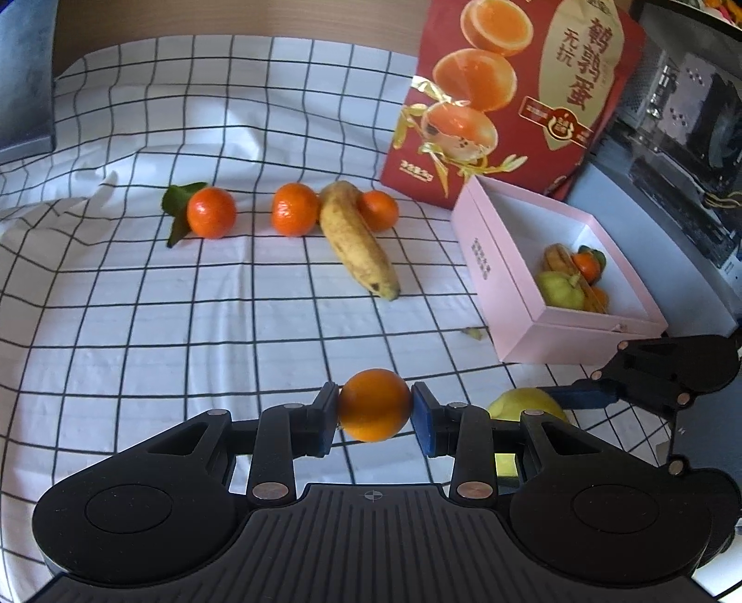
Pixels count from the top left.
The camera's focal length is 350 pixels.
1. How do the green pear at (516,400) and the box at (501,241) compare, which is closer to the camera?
The green pear.
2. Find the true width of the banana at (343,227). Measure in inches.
Approximately 1.3 in.
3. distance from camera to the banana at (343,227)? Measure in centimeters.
Approximately 27.8 cm.
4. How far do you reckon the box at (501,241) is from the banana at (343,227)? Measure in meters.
Approximately 0.135 m.
